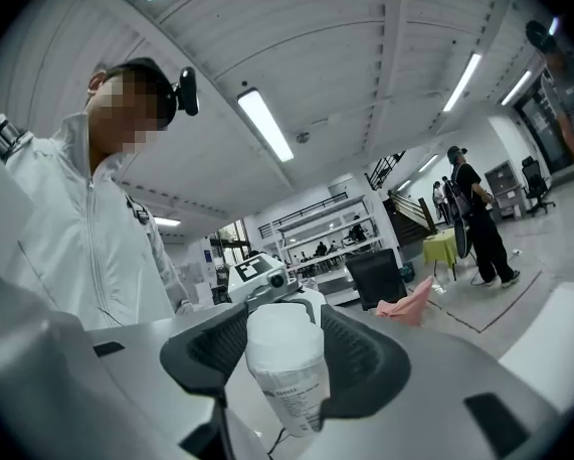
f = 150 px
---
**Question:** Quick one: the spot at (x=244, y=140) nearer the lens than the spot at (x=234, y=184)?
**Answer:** Yes.

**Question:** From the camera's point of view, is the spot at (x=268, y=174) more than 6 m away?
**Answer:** No.

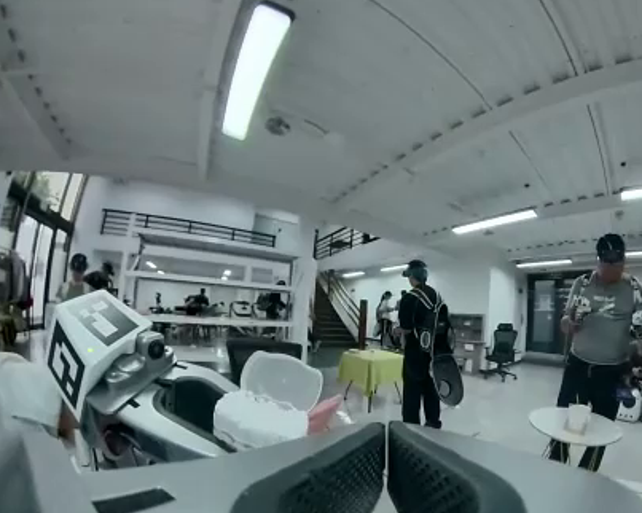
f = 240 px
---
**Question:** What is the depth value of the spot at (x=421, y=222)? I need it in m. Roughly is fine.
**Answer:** 4.4 m.

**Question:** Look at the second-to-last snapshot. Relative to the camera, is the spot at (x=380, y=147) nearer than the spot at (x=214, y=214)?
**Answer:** Yes.

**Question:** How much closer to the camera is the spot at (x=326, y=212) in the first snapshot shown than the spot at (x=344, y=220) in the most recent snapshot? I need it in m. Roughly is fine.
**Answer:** 1.1 m.

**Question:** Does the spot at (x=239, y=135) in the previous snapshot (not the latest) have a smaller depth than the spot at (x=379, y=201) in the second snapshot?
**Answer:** Yes.

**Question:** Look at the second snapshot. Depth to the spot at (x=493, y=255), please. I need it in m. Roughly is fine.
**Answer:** 4.4 m.

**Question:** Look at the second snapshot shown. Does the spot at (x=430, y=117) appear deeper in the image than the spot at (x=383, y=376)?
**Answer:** No.

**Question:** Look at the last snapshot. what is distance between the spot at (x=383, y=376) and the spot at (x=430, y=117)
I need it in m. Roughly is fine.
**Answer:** 3.1 m.

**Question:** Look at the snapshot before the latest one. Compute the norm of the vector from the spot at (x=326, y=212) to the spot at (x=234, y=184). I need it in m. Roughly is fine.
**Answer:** 2.1 m.

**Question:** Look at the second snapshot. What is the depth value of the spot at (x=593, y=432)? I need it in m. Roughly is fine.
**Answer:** 0.4 m.

